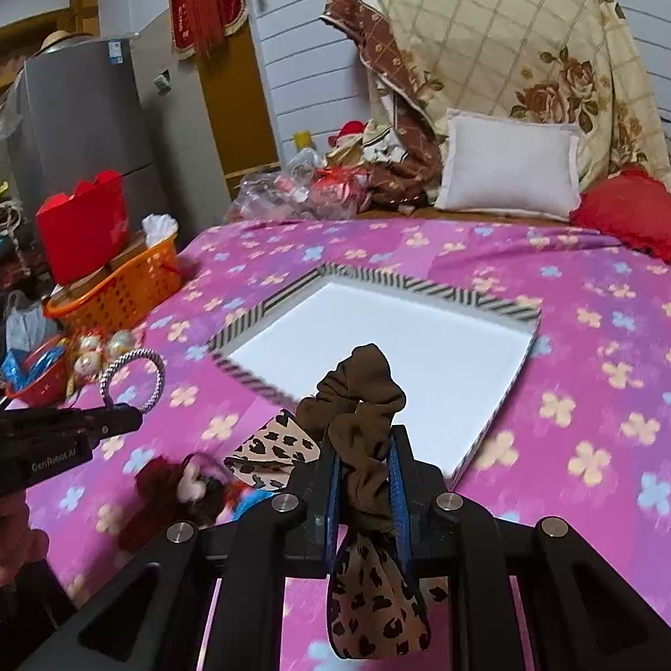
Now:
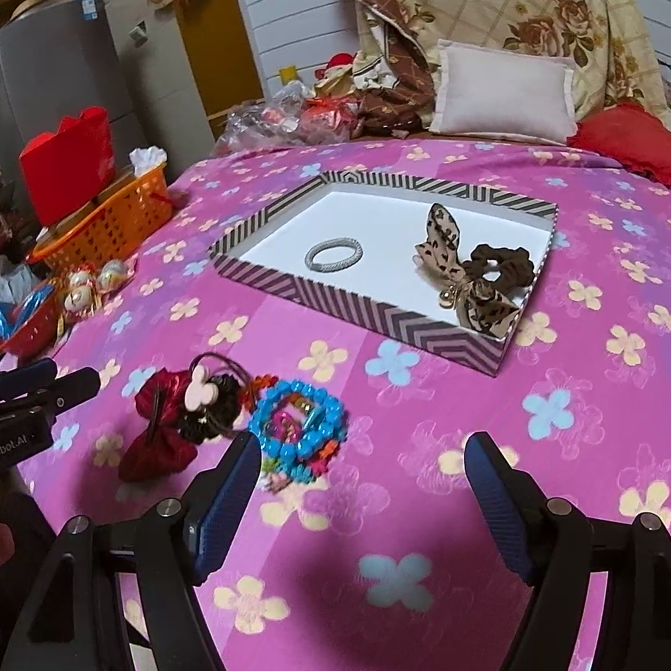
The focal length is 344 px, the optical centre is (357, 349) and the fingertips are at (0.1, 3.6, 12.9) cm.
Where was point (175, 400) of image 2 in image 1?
[169, 488]
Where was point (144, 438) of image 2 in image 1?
[142, 516]
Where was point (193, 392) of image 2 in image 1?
[184, 486]
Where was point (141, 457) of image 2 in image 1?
[139, 531]
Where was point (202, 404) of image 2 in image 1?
[191, 499]
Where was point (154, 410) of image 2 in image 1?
[151, 494]
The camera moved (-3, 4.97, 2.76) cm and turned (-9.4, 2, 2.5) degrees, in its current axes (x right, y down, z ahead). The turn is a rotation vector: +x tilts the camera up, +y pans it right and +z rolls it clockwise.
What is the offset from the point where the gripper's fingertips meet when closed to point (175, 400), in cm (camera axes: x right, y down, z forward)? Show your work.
Match in image 1: (169, 488)
Lens distortion: too large to triangulate
Depth by eye ~ 23.7 cm
Right of the camera ~ -14.1 cm
Down from the camera ~ 3.9 cm
From the fingertips = (right, down, depth) - fingertips = (-14.1, 3.9, 23.7) - (0.1, 3.6, 12.9) = (-14.2, 0.3, 10.8) cm
Between the fingers? no
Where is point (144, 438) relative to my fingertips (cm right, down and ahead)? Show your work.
Match in image 1: (142, 516)
Lens distortion: too large to triangulate
Depth by eye ~ 21.9 cm
Right of the camera ~ -16.3 cm
Down from the camera ~ 6.8 cm
From the fingertips = (right, down, depth) - fingertips = (-16.3, 6.8, 21.9) - (0.1, 3.6, 12.9) = (-16.4, 3.2, 9.0) cm
Between the fingers? no
